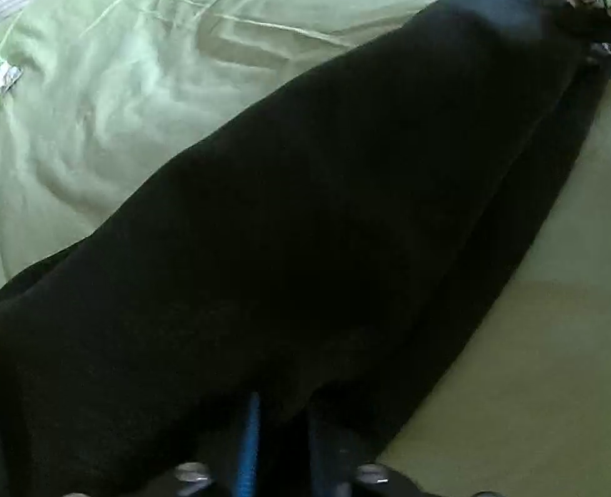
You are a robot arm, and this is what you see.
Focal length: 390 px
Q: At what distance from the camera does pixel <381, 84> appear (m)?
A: Roughly 0.139m.
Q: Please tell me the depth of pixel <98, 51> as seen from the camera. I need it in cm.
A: Roughly 29.6cm.
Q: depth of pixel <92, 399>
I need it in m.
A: Roughly 0.104m.
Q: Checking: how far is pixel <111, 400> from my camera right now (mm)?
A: Roughly 105mm.
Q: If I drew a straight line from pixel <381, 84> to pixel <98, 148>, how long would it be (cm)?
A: Roughly 18.0cm.
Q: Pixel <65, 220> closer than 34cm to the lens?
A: Yes.
